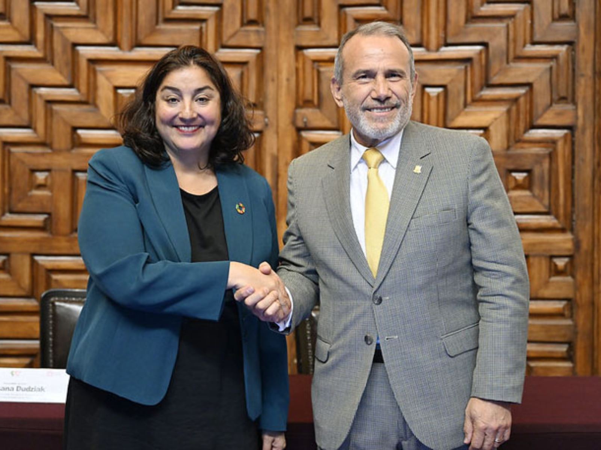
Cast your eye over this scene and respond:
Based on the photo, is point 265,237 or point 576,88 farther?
point 576,88

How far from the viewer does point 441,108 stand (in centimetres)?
369

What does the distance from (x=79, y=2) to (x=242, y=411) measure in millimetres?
2524

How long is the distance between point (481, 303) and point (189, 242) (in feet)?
2.31

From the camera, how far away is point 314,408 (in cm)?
191

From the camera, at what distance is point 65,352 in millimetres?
2668

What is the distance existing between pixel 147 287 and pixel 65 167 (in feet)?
7.11

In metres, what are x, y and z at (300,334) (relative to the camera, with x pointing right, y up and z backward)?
(0.00, -0.39, -2.78)

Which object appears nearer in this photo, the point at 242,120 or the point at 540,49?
the point at 242,120

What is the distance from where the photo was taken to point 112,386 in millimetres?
1745

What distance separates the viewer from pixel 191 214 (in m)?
1.91

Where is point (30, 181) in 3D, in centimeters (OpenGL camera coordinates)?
(-131, 21, -373)

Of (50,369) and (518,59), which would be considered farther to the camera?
(518,59)

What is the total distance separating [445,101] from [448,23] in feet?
1.18

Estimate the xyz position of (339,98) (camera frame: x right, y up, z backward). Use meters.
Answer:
(0.10, 0.33, -2.02)

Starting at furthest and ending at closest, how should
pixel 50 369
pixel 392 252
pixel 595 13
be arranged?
1. pixel 595 13
2. pixel 50 369
3. pixel 392 252

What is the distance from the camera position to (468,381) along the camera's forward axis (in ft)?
5.92

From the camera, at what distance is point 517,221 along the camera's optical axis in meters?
3.68

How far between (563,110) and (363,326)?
2268 millimetres

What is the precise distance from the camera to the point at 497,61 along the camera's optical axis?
12.0ft

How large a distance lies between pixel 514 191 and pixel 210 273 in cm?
229

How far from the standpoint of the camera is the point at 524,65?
3.66 metres

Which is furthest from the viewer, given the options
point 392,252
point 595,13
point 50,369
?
point 595,13
